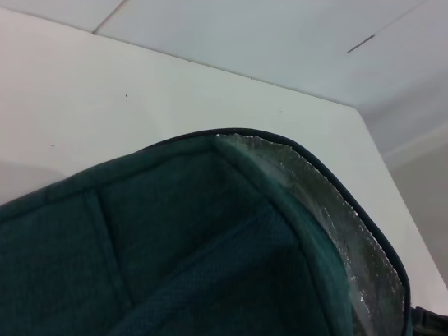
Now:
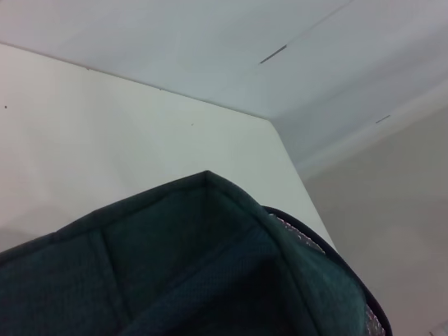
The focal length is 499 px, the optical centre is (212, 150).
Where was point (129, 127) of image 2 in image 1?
[223, 113]
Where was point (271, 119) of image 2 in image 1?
[357, 107]
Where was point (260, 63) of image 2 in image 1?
[347, 53]
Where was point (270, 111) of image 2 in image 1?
[356, 99]
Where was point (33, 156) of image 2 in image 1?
[146, 136]
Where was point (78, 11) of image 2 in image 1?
[184, 11]
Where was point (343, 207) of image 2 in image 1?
[432, 198]
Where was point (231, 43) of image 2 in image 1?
[319, 35]
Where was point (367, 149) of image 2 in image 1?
out of view
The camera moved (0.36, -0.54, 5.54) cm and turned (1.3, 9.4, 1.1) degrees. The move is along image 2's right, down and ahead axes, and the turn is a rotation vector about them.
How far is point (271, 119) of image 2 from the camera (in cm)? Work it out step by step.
Match in image 1: (357, 107)
Lens distortion: small
Without the rotation = (357, 107) rotated by (-1.3, -9.4, -1.1) degrees = (271, 118)
Shift in y = 118 - 119 = -1 px, too small to triangulate
Depth ≈ 93.3 cm
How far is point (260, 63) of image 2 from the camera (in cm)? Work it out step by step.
Match in image 1: (347, 53)
Lens distortion: small
Without the rotation = (347, 53) rotated by (-1.3, -9.4, -1.1) degrees = (260, 66)
Shift in y = 66 - 63 = 3 px, too small to triangulate
Depth ≈ 68.7 cm
